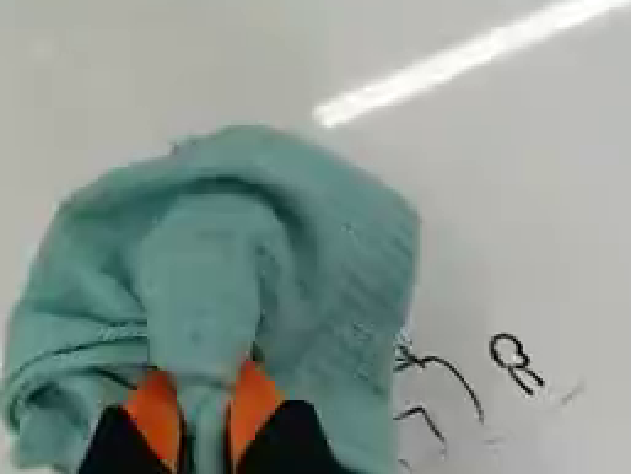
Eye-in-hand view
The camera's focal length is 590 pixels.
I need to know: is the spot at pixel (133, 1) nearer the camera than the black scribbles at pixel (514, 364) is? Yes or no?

no

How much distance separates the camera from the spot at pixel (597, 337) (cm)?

approximately 30.8 cm

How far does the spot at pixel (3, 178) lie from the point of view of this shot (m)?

approximately 0.313 m

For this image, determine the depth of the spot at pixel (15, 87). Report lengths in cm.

approximately 32.9 cm

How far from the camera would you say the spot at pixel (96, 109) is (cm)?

approximately 32.8 cm

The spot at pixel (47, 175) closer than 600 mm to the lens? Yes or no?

yes

